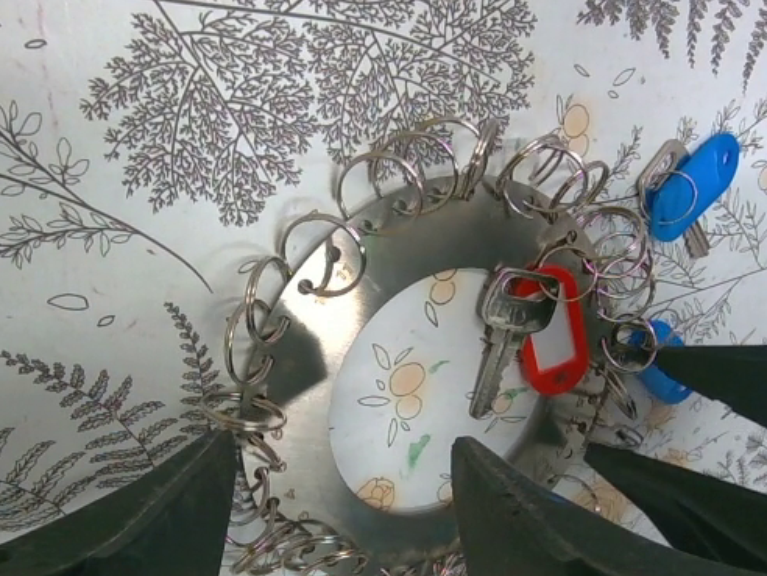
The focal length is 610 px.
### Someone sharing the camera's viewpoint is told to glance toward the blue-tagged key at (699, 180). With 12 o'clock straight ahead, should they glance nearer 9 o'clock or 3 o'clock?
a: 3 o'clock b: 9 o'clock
a

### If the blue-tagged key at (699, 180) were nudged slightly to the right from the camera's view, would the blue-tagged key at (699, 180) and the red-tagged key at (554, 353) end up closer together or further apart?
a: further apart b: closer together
a

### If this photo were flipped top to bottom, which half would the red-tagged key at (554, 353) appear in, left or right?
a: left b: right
b

